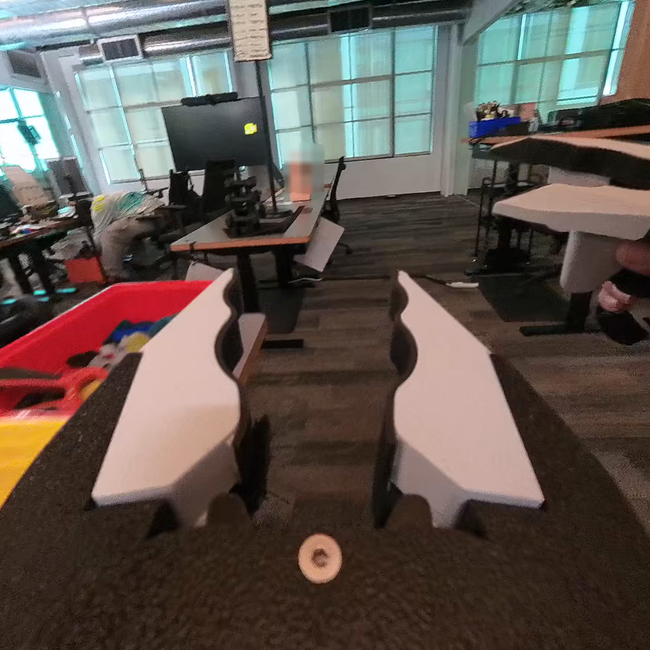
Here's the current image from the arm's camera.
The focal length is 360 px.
Which is nearer in depth, the point at column 520, row 195 or the point at column 637, row 362?
[a] the point at column 520, row 195
[b] the point at column 637, row 362
a
Work out how far the point at column 126, row 304 is from the point at column 637, row 362.
[a] 481 cm
[b] 330 cm
[c] 226 cm
[d] 155 cm
c
Find the depth of the point at column 428, row 280.
[a] 305 cm
[b] 166 cm
a
